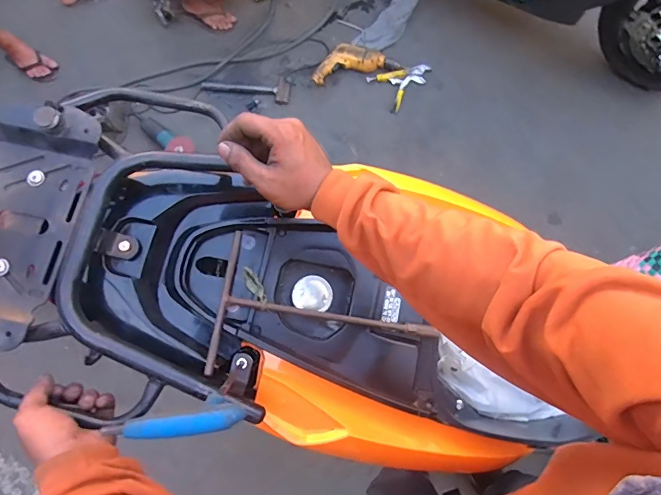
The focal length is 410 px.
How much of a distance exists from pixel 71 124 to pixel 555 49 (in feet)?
4.669

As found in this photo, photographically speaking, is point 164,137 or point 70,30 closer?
point 164,137

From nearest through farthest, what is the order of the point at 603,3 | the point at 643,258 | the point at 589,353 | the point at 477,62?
the point at 589,353 < the point at 643,258 < the point at 603,3 < the point at 477,62

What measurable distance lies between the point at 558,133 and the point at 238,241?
1379 millimetres

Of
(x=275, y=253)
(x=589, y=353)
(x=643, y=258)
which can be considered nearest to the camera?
(x=589, y=353)

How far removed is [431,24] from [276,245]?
121.7 cm

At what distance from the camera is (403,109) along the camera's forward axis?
4.751ft

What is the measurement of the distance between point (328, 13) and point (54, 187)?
4.430ft

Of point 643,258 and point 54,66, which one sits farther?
point 54,66

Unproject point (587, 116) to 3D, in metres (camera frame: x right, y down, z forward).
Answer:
(0.928, -0.471, 1.426)

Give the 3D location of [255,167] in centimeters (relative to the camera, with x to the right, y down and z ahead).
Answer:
(-6.8, -7.3, 38.8)

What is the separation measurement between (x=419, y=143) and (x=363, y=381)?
109.9cm

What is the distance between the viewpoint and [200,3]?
1498 millimetres

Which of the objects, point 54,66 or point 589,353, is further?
point 54,66

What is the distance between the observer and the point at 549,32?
1286 mm

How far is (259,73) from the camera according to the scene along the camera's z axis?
58.08 inches

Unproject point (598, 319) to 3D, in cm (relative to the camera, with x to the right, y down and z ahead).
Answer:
(17.3, 4.7, 25.4)

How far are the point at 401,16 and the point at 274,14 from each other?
0.466m

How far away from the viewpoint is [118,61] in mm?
1689

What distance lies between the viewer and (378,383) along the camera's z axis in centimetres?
55.6

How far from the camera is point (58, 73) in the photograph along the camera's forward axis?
1.575 meters

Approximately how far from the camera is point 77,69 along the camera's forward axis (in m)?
1.609

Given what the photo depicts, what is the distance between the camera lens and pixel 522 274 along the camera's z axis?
29.9 centimetres
